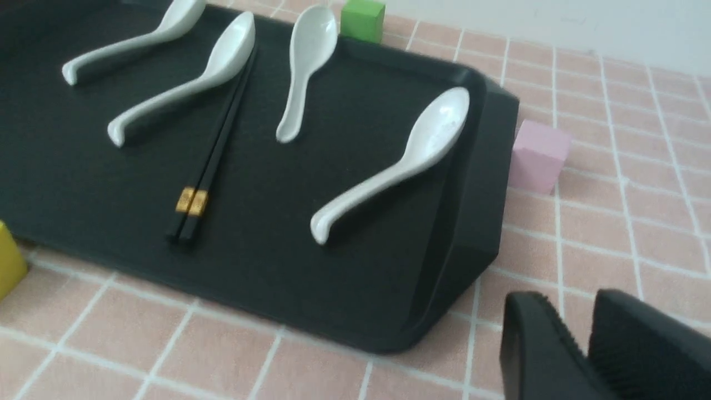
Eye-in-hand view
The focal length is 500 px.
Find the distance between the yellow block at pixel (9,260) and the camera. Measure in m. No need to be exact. The depth is 0.27 m.
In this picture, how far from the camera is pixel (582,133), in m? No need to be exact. That's 0.42 m.
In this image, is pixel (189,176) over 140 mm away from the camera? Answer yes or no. yes
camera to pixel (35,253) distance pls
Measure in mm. It's 293 mm away.
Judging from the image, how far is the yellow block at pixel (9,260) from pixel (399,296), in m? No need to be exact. I'd say 0.21 m.
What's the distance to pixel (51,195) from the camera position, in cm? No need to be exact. I'd say 32 cm.
